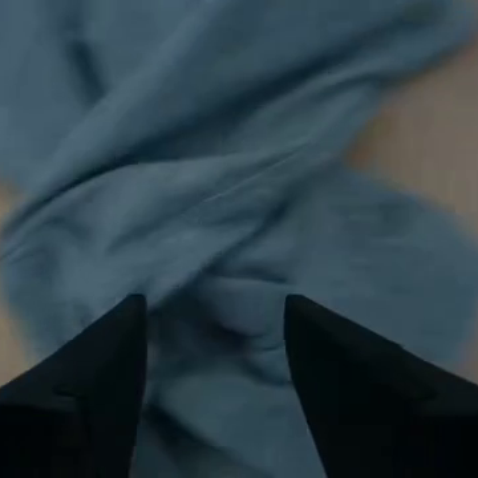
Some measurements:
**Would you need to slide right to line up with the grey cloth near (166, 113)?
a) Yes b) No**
b) No

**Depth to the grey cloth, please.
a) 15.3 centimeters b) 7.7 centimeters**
a) 15.3 centimeters

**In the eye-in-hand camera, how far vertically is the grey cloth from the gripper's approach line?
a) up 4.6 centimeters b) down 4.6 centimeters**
a) up 4.6 centimeters

